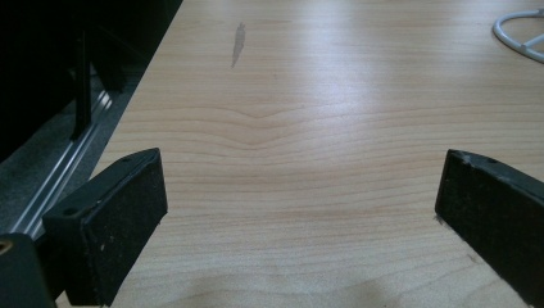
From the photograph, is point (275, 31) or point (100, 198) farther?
point (275, 31)

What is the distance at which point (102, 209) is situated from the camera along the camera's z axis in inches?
2.40

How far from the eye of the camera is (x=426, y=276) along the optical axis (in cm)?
11.7

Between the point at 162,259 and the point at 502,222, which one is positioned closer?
the point at 502,222

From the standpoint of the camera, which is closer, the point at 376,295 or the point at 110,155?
the point at 376,295

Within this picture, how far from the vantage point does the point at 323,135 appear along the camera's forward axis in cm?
17.6

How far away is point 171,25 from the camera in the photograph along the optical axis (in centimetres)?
29.0

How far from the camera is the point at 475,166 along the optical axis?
0.075 meters

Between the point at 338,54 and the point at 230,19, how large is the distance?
0.129 m

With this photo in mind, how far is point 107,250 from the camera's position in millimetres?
63

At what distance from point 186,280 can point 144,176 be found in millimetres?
60

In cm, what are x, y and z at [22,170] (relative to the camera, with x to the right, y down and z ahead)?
(-96.5, 6.1, 106.7)

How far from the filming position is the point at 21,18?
886 millimetres

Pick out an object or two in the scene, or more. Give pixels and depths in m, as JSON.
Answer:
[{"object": "table", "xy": [302, 128], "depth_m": 0.180}]

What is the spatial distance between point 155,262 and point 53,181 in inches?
46.90

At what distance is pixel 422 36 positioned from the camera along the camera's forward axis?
0.273 m

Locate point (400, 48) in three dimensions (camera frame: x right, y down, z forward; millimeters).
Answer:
(119, -98, 256)

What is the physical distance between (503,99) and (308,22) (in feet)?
0.618
